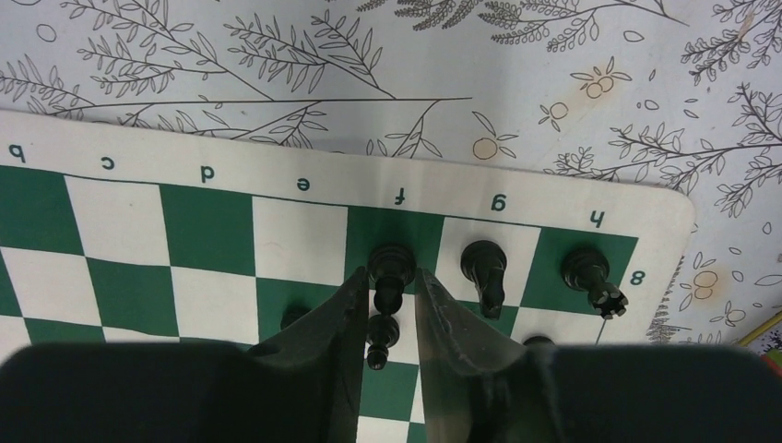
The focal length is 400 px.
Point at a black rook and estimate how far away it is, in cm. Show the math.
Position in the image: (590, 273)
Edges: (574, 248), (610, 319)
Size in pixels = √((610 − 574)² + (319 − 248)²) = 80 px
True size ≈ 3.0 cm
Distance from the camera = focal length × true size / size in pixels = 400 × 3.0 / 80 = 15.0 cm
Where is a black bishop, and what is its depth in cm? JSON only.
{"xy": [385, 297], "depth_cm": 14.4}
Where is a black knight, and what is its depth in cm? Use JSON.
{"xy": [484, 271], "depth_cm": 14.3}
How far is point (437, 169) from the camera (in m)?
0.14
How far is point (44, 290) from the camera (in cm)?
17.6
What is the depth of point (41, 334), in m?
0.19
